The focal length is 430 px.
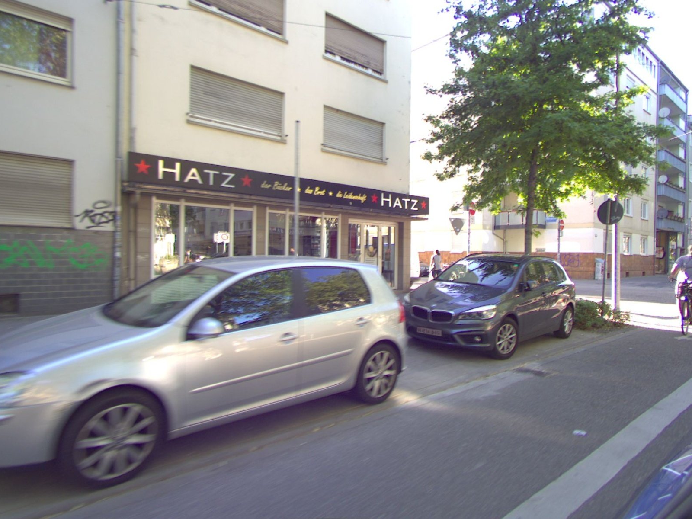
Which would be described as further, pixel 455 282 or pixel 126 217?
pixel 126 217

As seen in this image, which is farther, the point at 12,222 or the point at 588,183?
the point at 588,183

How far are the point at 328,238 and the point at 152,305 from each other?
10107 mm

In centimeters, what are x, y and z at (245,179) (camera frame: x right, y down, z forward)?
(-252, -193, 1068)

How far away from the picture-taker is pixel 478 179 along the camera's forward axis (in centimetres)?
1430

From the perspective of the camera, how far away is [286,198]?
12042 mm

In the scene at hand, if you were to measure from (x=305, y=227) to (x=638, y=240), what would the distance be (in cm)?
2733

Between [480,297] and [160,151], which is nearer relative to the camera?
[480,297]

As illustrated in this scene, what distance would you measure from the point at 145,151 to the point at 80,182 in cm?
152

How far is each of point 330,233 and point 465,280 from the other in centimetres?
687

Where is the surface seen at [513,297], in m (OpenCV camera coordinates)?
(2.61, 0.57, 6.83)

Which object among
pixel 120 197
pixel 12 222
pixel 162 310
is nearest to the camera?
pixel 162 310

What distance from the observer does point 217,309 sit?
4891 millimetres

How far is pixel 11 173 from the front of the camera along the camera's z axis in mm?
8053

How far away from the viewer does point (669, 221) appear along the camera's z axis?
36.5 metres

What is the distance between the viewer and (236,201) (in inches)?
432

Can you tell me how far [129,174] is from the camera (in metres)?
8.92

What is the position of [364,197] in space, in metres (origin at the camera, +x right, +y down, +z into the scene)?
(0.58, -1.87, 13.40)

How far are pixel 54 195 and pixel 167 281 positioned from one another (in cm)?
608

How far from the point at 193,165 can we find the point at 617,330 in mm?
10011

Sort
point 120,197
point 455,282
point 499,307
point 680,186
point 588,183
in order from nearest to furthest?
point 499,307 < point 455,282 < point 120,197 < point 588,183 < point 680,186

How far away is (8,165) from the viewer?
8.00m

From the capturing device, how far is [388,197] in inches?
556
